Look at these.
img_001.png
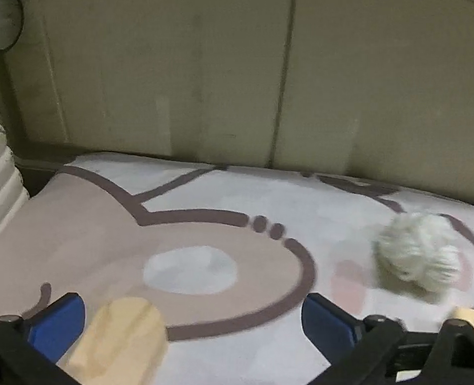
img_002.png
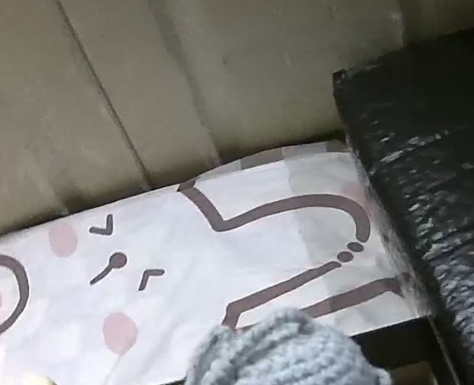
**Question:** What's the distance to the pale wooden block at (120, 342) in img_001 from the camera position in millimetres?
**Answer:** Around 185 mm.

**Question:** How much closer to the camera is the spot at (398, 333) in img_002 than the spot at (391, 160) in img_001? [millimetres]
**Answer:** 45 mm.

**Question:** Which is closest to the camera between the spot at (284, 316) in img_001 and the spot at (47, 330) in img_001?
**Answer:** The spot at (47, 330) in img_001.

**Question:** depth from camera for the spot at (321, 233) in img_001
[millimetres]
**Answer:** Around 283 mm.

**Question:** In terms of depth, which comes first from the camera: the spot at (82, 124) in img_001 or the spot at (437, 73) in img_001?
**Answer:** The spot at (437, 73) in img_001.

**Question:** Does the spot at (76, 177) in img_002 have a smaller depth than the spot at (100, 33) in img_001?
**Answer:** No.

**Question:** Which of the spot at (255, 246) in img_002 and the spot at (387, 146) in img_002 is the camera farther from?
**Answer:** The spot at (255, 246) in img_002.

